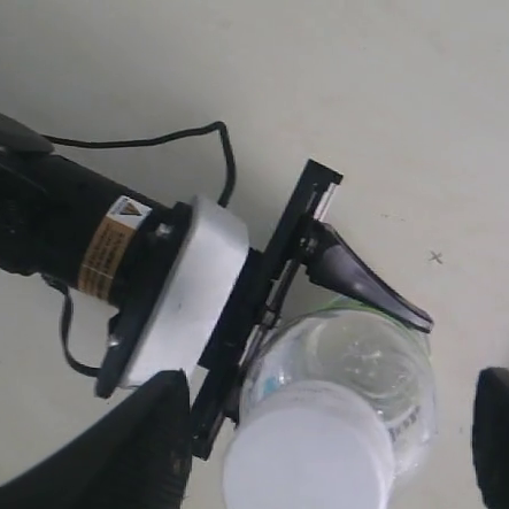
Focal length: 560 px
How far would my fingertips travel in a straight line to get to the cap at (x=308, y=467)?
0.6 inches
